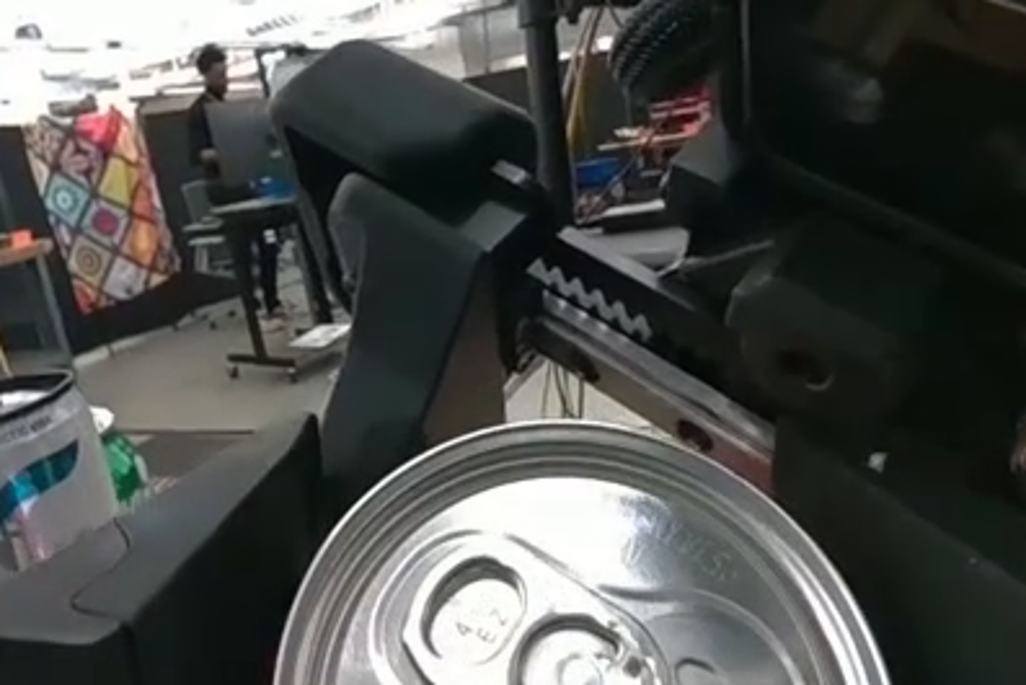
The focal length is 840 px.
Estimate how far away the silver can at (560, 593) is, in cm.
8.0
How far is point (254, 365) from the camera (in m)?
4.559
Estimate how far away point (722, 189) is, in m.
0.110
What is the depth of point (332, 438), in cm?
11.5
